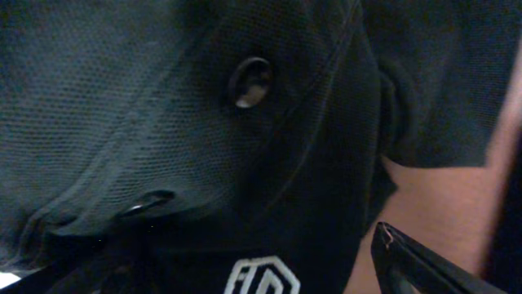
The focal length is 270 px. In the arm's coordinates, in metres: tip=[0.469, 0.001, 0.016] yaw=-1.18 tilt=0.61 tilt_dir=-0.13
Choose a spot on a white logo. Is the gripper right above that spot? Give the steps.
White logo: pixel (259, 273)
Spot straight below the gripper: (258, 243)
Gap right in the image ~ -0.001 m
Gap up in the image ~ -0.009 m
Image right, in the arm's axes = (cos(yaw), sin(yaw)) = (cos(-1.18), sin(-1.18)) = (0.381, -0.925)
Image up, in the arm's axes = (-sin(yaw), cos(yaw)) = (0.925, 0.381)
Move = gap right * image right + gap up * image up = -0.001 * (0.381, -0.925) + (-0.009) * (0.925, 0.381) = (-0.009, -0.003) m
New position = tip + move = (0.469, 0.001) + (-0.009, -0.003) = (0.460, -0.002) m
Length of the move = sqrt((-0.009)**2 + (-0.003)**2) = 0.009 m
Lined up (within 0.02 m)? 0.009 < 0.02, so yes
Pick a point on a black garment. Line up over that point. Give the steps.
Black garment: pixel (126, 129)
Spot straight below the gripper: (258, 243)
Gap right in the image ~ -0.040 m
Gap up in the image ~ 0.035 m
Image right, in the arm's axes = (cos(yaw), sin(yaw)) = (cos(-1.18), sin(-1.18)) = (0.381, -0.925)
Image up, in the arm's axes = (-sin(yaw), cos(yaw)) = (0.925, 0.381)
Move = gap right * image right + gap up * image up = -0.040 * (0.381, -0.925) + 0.035 * (0.925, 0.381) = (0.017, 0.050) m
New position = tip + move = (0.469, 0.001) + (0.017, 0.050) = (0.486, 0.051) m
Length of the move = sqrt(0.017**2 + 0.050**2) = 0.053 m
Lined up before the move (within 0.02 m)? 0.053 >= 0.02, so no
